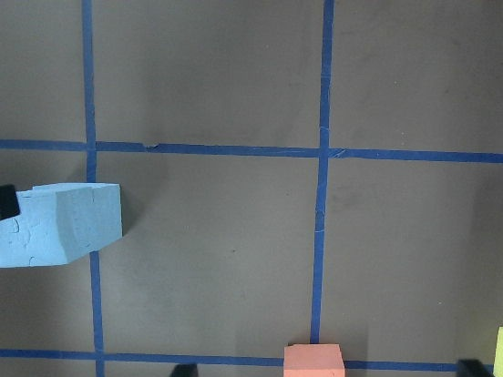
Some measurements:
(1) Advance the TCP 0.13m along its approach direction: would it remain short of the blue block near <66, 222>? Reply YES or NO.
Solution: YES.
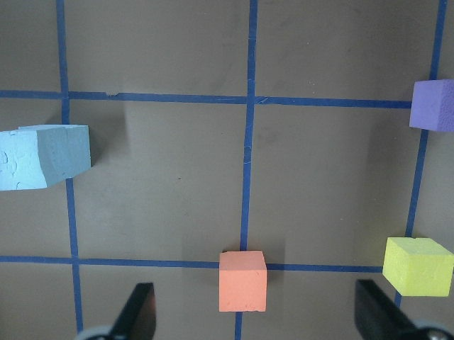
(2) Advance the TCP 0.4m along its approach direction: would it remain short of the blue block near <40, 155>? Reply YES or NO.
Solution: NO.
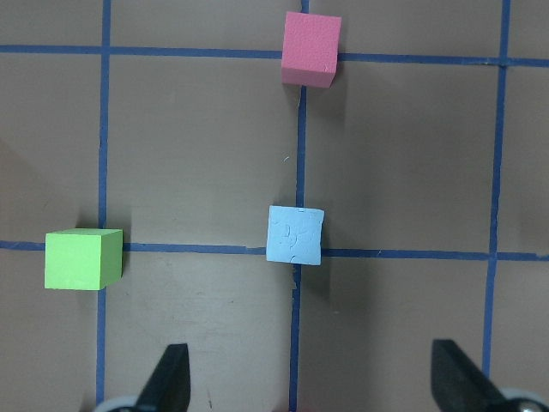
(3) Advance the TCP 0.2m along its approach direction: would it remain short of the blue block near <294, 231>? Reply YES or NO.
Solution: YES.
